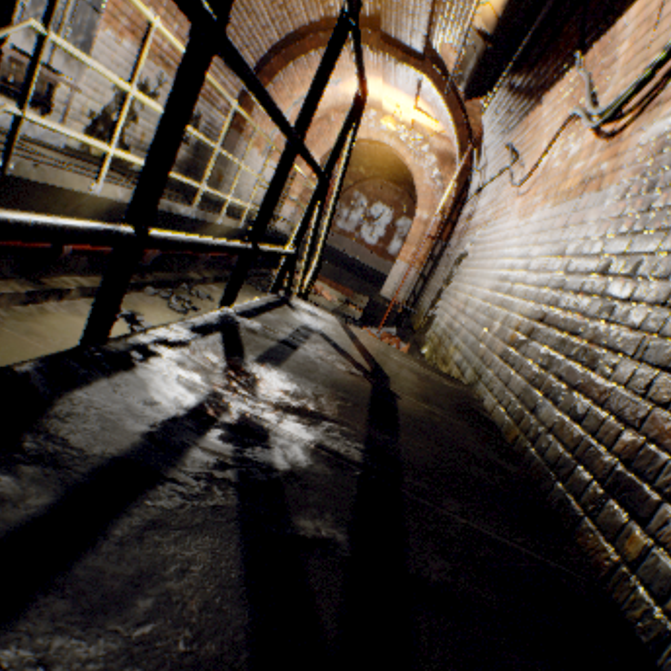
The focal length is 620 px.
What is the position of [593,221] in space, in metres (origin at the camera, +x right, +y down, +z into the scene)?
(1.32, -0.55, 3.29)

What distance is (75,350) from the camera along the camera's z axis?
1.40 metres

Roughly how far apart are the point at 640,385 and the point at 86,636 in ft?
5.75

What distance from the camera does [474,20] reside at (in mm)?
6060

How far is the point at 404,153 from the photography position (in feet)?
59.3

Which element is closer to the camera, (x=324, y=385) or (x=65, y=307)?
(x=324, y=385)

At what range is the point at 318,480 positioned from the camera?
4.28ft

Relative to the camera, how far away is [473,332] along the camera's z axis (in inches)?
201

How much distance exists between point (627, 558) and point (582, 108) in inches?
164

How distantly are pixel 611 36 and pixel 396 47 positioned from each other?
26.2ft

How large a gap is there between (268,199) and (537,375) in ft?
4.71

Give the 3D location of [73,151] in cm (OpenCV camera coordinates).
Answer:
(-275, -185, 713)

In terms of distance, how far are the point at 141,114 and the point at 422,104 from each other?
312 inches

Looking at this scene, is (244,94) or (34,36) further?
(244,94)

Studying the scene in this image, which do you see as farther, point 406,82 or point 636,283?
point 406,82

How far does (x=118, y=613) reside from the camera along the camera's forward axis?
65cm

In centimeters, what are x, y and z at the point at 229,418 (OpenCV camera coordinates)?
(-24, 20, 142)

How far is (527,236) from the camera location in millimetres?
4794

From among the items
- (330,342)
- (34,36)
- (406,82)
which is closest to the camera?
(330,342)

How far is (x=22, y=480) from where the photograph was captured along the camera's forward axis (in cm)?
83

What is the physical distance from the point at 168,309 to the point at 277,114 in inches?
198

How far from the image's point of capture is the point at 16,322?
4375mm

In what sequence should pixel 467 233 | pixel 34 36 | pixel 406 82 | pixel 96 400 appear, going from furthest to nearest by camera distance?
pixel 406 82 → pixel 467 233 → pixel 34 36 → pixel 96 400
